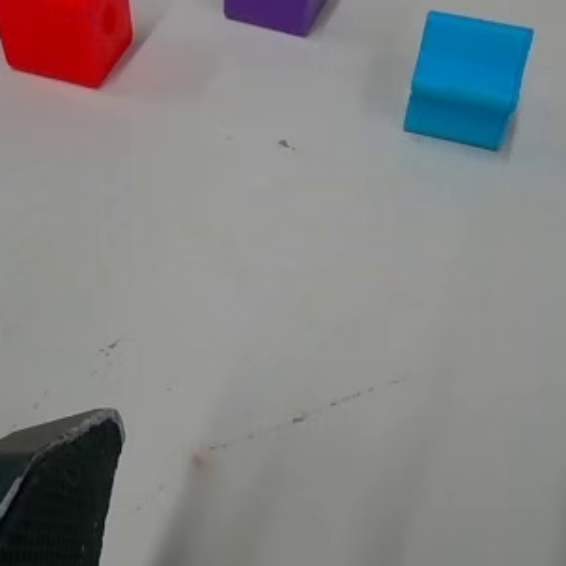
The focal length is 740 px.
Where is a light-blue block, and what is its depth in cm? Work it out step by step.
Location: (473, 60)
Edge pixels: (455, 141), (481, 19)
Span in the image = sqrt((481 - 455)^2 + (141 - 19)^2) = 125 px
Actual span ≈ 3.2 cm
Distance from the camera = focal length * actual span / span in the image = 740 * 3.2 / 125 = 18.9 cm
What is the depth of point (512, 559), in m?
0.137
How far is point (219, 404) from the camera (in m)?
0.154
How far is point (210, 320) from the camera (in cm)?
16.7
